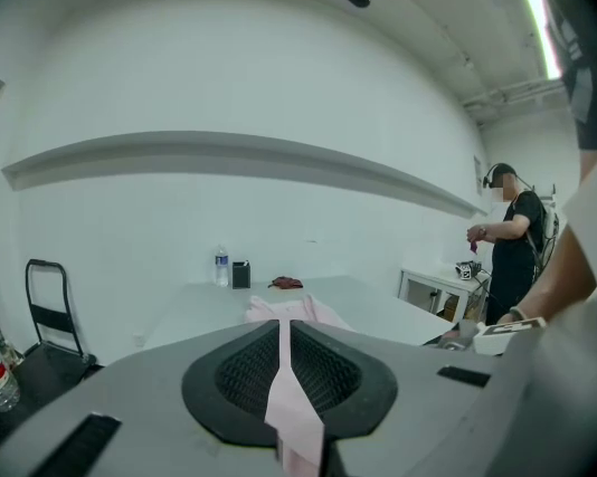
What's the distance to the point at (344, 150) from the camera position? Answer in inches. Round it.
I'd estimate 33 in.

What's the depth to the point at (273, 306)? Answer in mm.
621 mm, roughly.

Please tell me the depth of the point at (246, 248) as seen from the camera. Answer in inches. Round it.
33 in or so.

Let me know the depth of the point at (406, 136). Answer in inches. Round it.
About 40 in.

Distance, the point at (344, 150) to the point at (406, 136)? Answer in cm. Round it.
Roughly 63 cm.

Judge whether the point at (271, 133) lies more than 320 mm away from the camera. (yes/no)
yes

